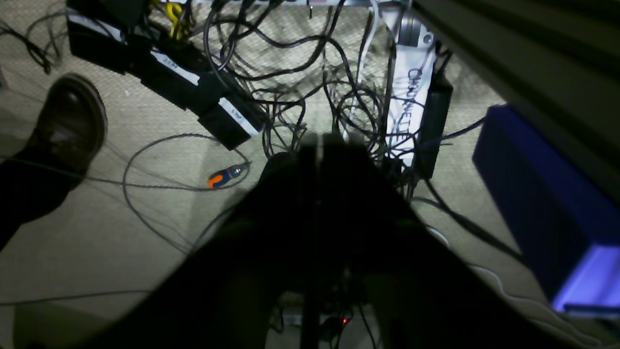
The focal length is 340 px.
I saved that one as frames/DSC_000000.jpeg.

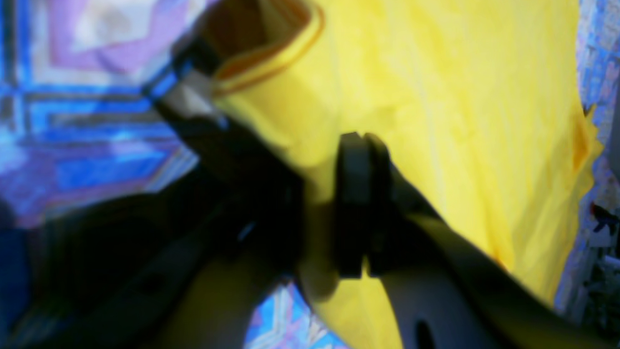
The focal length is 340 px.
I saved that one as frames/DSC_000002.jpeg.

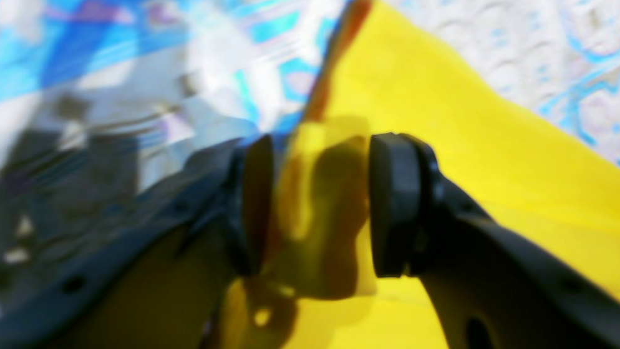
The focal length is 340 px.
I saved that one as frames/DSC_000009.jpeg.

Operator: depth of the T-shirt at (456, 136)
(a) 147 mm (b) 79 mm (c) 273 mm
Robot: a
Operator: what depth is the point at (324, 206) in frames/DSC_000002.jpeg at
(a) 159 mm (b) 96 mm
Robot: b
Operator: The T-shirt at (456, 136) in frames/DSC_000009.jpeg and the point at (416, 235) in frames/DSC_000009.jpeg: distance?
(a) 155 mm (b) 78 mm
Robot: b
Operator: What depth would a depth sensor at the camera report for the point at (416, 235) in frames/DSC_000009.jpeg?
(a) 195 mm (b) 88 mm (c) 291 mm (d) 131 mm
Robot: b
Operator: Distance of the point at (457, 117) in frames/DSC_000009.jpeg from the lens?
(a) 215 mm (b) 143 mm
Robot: b
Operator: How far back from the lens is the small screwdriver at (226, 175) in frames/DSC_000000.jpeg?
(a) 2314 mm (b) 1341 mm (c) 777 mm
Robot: c
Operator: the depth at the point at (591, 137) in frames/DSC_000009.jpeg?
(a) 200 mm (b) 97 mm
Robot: a
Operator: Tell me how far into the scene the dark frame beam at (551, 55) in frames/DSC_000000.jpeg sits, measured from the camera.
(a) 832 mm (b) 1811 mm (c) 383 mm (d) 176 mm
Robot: d
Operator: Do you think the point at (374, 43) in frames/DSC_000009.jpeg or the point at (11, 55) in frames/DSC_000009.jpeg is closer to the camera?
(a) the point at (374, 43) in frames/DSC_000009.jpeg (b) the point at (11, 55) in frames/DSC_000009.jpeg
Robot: b
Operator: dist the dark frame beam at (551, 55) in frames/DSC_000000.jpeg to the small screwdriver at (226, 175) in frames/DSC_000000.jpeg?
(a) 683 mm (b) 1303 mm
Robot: a
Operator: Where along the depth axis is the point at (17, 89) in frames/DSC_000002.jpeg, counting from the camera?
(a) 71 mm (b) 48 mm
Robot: a
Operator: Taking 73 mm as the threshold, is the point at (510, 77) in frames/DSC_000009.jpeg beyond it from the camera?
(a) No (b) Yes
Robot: b
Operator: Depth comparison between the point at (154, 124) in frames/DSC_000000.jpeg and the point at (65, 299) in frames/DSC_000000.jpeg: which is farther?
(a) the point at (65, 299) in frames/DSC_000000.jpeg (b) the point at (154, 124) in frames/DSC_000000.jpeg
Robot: a
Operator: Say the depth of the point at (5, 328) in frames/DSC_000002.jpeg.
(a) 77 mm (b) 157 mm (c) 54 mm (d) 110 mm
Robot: a
